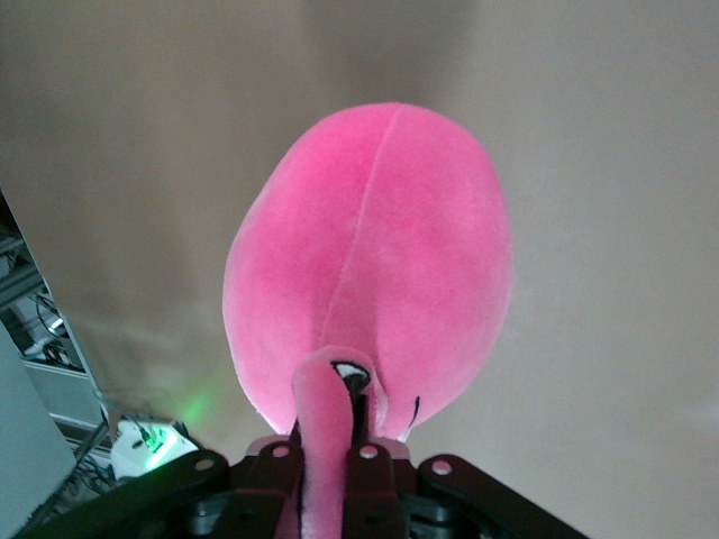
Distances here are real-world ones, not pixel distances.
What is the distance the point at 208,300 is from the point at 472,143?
580 mm

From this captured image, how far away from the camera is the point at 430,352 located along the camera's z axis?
0.547 feet

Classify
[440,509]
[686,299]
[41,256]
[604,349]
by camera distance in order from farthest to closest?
[41,256]
[604,349]
[686,299]
[440,509]

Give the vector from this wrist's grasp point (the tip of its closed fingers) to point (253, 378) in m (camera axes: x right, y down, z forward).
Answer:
(-0.032, -0.021, 0.005)

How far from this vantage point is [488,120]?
0.441m

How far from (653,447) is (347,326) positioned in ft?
2.102

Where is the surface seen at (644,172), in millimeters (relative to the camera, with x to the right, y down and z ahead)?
(278, -101, 427)

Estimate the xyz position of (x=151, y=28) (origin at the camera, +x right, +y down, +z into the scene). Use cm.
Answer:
(-23.9, -27.7, 48.6)

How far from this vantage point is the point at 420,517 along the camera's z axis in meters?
0.109

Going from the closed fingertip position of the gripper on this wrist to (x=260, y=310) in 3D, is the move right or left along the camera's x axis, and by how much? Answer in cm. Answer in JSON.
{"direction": "left", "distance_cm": 2.9}

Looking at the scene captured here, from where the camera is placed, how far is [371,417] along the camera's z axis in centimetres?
14.8

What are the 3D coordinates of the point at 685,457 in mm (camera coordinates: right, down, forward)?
(442, 251, 591)

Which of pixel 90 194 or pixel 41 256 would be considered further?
pixel 41 256

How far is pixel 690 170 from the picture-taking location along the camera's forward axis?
415mm

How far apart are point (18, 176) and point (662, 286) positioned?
903 millimetres

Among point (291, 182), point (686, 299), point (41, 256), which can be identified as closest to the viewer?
point (291, 182)

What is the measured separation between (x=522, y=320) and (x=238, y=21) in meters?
0.476

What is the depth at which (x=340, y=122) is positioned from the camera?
18.7 centimetres

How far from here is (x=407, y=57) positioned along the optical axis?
432mm

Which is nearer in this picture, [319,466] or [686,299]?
[319,466]

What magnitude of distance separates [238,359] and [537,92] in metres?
0.387

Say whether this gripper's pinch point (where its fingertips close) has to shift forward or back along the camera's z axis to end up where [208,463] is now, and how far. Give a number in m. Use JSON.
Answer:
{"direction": "back", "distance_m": 0.052}

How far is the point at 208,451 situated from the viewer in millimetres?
119

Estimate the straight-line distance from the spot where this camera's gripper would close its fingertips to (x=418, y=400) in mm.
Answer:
35

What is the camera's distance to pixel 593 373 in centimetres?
56.2

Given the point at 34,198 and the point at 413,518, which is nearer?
the point at 413,518

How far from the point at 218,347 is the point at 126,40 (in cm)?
46.6
